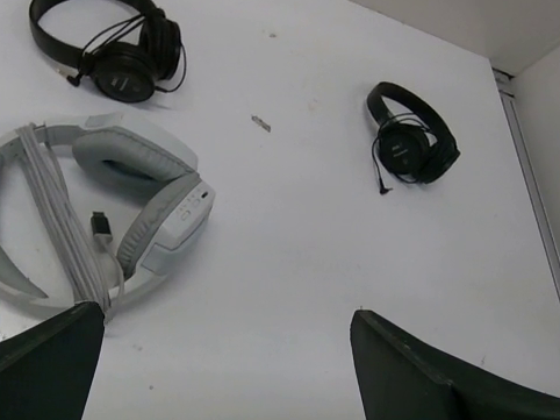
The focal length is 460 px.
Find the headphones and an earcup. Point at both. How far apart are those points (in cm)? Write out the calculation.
Headphones: at (124, 70), depth ≈ 48.0 cm
Earcup: at (162, 206), depth ≈ 40.0 cm
Offset across the image ≈ 16.4 cm
Depth offset = 48.0 - 40.0 = 8.0 cm
Distance = √(offset across the image² + depth offset²) = √(16.4² + 8.0²) = 18.2 cm
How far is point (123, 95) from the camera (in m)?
0.514
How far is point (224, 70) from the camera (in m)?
0.610
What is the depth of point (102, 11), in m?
0.553
